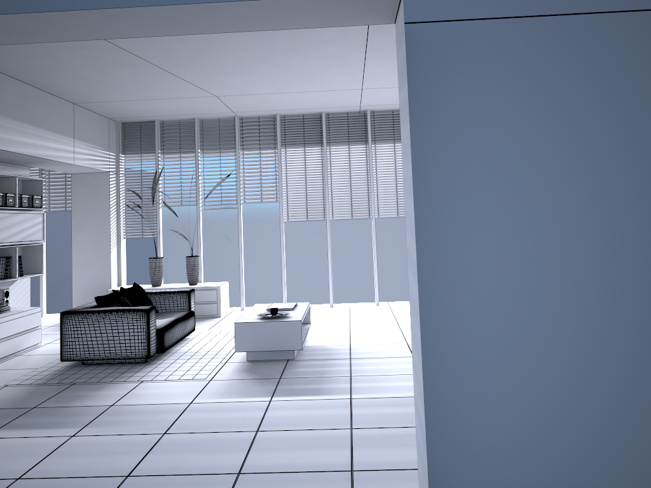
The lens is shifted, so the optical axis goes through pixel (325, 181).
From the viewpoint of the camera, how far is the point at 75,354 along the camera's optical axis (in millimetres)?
5429

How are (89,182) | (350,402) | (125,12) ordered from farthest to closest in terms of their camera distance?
(89,182) → (350,402) → (125,12)

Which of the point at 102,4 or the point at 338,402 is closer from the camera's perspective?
the point at 102,4

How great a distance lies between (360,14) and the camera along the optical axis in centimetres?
245

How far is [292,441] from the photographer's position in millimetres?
3392

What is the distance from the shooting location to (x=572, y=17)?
256 centimetres

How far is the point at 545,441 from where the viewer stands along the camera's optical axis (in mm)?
2435

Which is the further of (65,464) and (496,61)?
(65,464)

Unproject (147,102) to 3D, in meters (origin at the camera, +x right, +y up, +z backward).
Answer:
(-2.46, 1.09, -7.72)

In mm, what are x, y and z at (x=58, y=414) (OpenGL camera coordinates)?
(-1946, -1696, -4080)

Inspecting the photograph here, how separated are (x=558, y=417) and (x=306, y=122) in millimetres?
6932

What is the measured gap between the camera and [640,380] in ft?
7.99

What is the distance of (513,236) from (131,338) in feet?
13.7

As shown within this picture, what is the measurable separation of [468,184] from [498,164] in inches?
6.3

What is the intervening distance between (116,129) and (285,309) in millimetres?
4694

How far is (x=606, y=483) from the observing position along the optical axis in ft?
7.91

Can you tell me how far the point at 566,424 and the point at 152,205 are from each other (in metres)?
7.61

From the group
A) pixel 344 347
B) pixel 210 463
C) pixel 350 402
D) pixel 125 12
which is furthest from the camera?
pixel 344 347

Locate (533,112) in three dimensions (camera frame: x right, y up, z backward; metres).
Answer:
(0.94, 0.31, -2.54)

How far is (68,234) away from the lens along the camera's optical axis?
16278 mm

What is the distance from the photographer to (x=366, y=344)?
5.98m

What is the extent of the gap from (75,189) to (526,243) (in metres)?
7.78

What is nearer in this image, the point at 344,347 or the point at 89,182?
the point at 344,347
